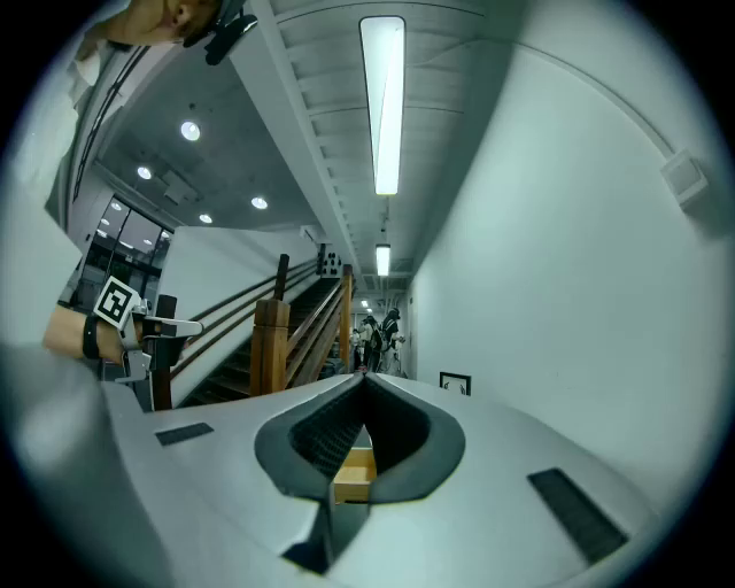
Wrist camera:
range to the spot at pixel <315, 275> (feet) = 16.6
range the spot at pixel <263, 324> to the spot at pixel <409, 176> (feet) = 5.7
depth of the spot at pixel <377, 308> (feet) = 14.5
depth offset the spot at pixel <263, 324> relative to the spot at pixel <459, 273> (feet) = -1.1
